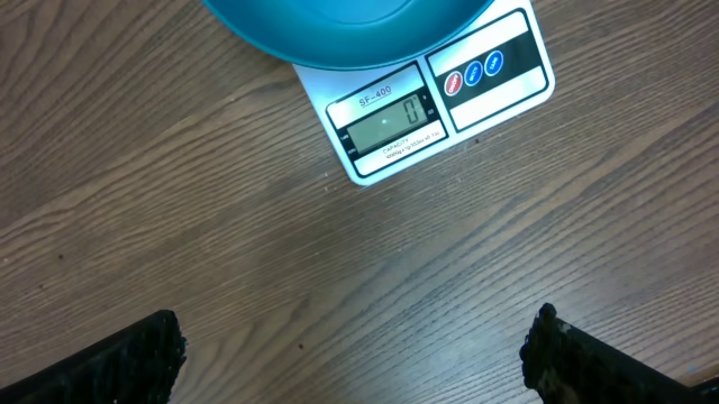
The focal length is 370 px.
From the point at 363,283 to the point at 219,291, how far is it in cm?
11.6

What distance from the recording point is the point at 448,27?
171mm

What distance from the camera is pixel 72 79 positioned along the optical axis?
0.269 meters

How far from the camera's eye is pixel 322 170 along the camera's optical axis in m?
0.273

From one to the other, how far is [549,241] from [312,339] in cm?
20.1

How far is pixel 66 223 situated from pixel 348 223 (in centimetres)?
22.6

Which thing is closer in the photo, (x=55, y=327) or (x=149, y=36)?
(x=149, y=36)

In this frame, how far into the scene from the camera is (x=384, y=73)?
23.8 cm

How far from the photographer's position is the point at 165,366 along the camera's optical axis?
0.089 m

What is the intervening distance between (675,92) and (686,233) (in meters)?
0.105

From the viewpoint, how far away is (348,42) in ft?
0.717

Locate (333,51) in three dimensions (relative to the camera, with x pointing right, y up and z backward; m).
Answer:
(-0.015, 0.084, -0.201)

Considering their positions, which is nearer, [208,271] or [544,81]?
[544,81]

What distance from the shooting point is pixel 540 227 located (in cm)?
27.4

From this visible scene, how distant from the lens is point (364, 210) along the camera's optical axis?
277mm

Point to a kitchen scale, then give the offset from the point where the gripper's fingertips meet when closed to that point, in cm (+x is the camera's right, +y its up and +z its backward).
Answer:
(387, 124), offset (1.9, 8.7, -15.2)

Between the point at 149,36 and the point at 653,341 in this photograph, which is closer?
the point at 149,36

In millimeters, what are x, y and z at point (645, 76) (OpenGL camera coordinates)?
(199, 88, -253)
